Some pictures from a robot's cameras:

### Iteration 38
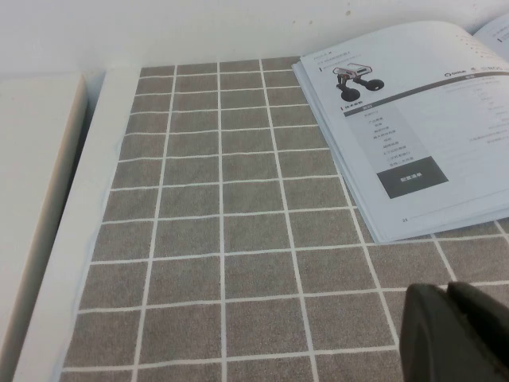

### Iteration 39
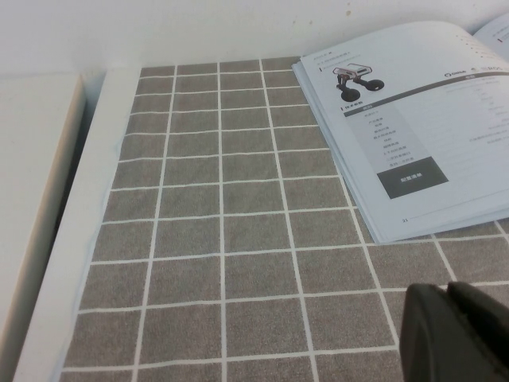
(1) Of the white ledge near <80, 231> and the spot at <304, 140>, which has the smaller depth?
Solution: The white ledge near <80, 231>
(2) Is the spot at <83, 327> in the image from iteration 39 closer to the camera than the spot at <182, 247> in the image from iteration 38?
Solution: Yep
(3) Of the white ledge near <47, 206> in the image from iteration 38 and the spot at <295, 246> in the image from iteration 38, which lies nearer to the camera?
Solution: The spot at <295, 246> in the image from iteration 38
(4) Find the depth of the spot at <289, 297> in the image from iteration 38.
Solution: 30.8 centimeters
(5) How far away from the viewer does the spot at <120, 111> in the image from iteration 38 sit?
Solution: 49.5 centimeters
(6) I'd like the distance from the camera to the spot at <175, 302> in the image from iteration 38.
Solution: 30.9 centimeters
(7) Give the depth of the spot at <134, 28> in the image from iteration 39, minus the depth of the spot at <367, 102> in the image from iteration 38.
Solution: 8.1 centimeters
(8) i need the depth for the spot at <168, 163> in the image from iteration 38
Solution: 42.3 centimeters
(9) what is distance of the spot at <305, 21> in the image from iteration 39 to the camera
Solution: 54.9 centimeters
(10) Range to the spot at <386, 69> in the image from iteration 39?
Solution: 48.6 centimeters
